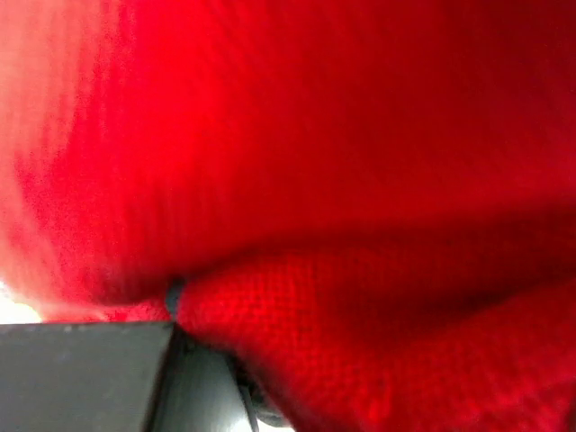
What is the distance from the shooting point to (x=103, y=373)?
31 mm

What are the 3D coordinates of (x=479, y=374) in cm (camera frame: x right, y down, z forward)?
(1.7, 1.4, 3.1)

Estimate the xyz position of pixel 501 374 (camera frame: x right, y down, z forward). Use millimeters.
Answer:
(19, 14, 31)

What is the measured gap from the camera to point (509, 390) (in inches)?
1.19

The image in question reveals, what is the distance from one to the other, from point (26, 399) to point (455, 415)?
37 millimetres

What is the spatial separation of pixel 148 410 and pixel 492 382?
0.031 m

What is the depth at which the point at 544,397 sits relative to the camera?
31mm

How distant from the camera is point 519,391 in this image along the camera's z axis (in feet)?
0.100

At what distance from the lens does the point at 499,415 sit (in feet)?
0.095

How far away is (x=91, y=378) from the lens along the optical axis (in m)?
0.031

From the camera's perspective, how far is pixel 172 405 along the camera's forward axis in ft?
0.123

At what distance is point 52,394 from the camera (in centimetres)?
3.0

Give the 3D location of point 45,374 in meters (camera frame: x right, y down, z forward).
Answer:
(-0.021, 0.014, 0.031)

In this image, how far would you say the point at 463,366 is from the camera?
3.2cm
